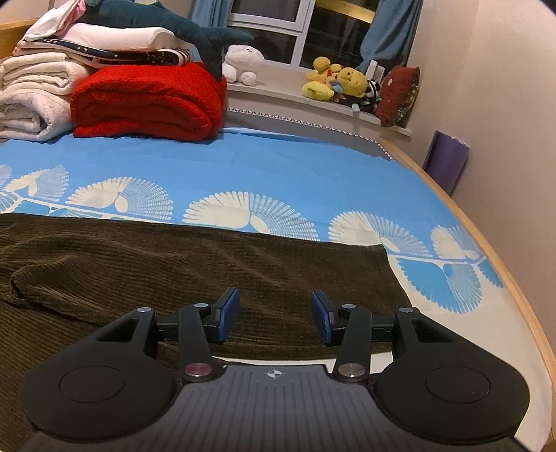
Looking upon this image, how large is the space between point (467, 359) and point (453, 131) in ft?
4.968

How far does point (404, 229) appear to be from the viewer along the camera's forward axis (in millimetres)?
628

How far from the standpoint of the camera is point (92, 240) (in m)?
0.360

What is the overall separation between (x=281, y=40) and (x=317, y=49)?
29.8 centimetres

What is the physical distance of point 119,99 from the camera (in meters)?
0.651

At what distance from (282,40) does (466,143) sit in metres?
1.566

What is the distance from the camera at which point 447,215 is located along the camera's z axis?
28.79 inches

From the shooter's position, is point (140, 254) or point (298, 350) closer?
point (298, 350)

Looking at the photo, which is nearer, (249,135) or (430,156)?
(249,135)

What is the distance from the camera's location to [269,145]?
0.908m

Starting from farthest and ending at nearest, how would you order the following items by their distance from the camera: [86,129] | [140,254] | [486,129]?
[486,129] → [86,129] → [140,254]

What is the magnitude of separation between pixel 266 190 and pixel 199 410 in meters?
0.616

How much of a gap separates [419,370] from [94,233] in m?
0.488

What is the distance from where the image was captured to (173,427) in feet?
0.121

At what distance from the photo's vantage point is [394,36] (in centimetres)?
132.5

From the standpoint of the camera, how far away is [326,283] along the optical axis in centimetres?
41.9

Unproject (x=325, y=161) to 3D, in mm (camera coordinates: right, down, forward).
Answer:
(175, -252, 880)

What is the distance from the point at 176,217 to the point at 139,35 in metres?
0.726

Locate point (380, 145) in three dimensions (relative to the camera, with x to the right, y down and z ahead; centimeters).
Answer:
(56.1, -47.3, 125.6)

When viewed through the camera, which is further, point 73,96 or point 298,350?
point 73,96

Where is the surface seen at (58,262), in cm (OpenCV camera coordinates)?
(-33.7, 4.5, 29.7)

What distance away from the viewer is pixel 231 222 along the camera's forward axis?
0.514 meters

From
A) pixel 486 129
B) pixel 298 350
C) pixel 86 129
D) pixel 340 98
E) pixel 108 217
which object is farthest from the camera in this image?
pixel 340 98
